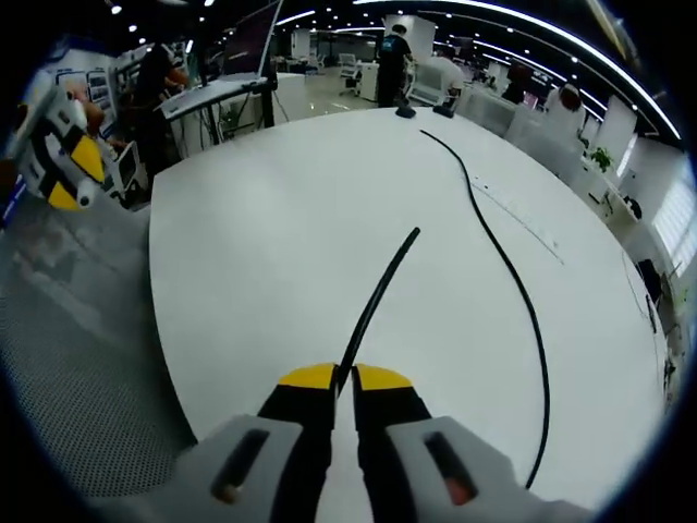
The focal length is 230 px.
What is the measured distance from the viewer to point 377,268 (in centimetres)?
25.7

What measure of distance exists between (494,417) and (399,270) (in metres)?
0.196

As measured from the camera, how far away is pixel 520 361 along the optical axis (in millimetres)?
187

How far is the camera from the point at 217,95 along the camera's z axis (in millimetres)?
357

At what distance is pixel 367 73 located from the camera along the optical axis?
289.4cm

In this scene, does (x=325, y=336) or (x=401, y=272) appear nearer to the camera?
(x=325, y=336)

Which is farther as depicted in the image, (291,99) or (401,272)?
(291,99)

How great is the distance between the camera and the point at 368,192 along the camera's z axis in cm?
34.6

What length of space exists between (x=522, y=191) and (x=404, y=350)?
492 millimetres

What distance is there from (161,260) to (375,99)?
13.179 ft

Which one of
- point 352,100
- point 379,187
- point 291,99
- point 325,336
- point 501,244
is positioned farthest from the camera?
point 352,100

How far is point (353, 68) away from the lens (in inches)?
122.70

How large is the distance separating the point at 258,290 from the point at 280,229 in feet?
0.305

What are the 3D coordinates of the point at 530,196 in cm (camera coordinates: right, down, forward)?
(43.5, -16.2, 40.5)

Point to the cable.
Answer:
[382,289]

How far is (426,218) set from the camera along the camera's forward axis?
316mm

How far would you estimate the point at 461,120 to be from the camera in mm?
735

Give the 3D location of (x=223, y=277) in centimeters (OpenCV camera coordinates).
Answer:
(-14.5, 1.5, 24.0)
